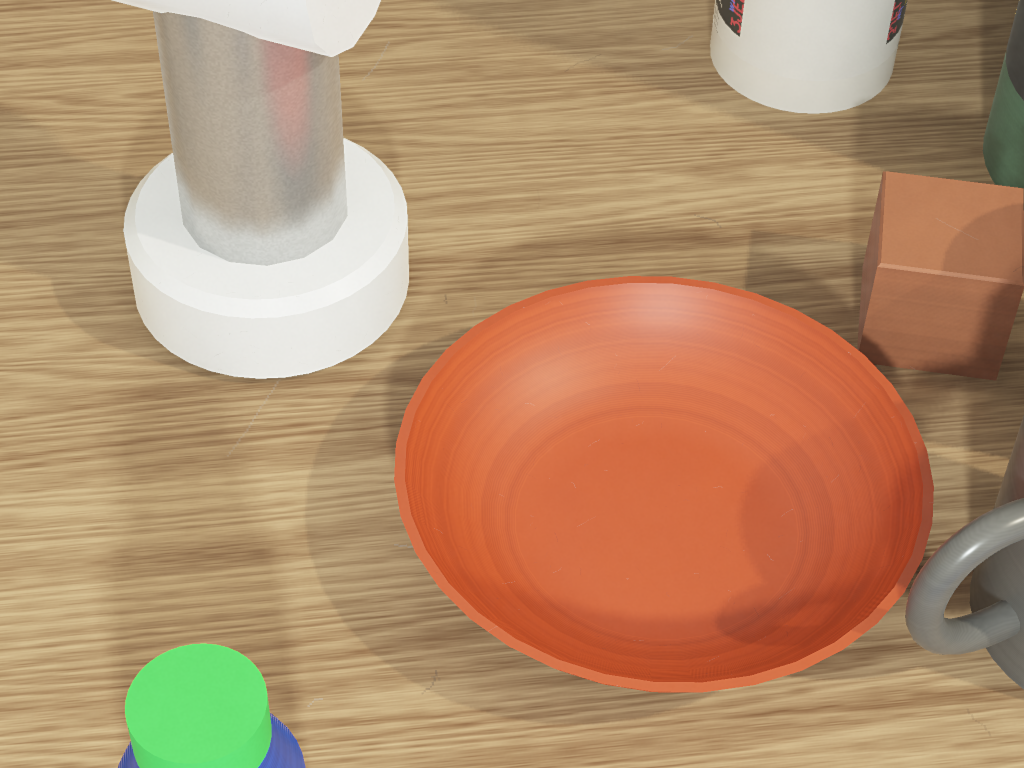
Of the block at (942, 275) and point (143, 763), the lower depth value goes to point (143, 763).
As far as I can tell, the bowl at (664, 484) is 59 cm from the camera.
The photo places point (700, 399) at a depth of 60 cm.
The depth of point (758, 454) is 59 cm.
